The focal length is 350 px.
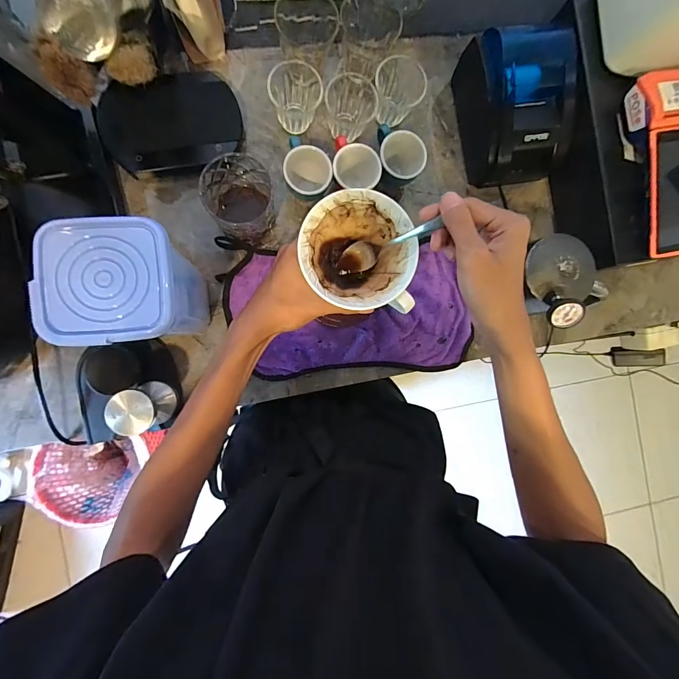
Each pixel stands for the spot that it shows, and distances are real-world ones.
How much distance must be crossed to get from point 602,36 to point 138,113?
61.3 centimetres

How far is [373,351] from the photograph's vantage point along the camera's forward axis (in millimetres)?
518

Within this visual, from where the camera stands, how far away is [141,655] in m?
0.205

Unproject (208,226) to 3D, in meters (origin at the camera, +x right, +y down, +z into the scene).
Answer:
(-0.183, -0.158, 0.495)

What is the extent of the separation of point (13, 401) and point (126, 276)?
1.057ft

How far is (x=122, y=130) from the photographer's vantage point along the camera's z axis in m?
0.478

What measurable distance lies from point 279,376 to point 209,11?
487mm

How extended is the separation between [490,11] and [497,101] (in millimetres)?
198

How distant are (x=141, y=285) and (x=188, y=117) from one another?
36.4cm

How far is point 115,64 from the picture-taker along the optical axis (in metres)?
0.346

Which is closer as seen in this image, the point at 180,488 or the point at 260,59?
the point at 180,488

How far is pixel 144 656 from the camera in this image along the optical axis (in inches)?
8.09

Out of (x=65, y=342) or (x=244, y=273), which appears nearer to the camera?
(x=65, y=342)

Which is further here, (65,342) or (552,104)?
(552,104)

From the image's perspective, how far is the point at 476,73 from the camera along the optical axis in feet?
1.567

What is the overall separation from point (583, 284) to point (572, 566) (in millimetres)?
306

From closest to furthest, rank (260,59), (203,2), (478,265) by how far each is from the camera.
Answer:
(478,265) < (203,2) < (260,59)

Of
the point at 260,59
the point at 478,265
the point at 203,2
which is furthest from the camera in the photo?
the point at 260,59

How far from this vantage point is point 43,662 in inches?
9.00

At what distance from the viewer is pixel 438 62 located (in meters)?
0.537

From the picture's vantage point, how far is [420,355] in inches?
20.70

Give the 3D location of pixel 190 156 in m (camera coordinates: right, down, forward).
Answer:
(-0.233, -0.286, 0.552)

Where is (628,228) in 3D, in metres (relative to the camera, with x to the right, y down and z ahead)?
(0.380, -0.146, 0.465)
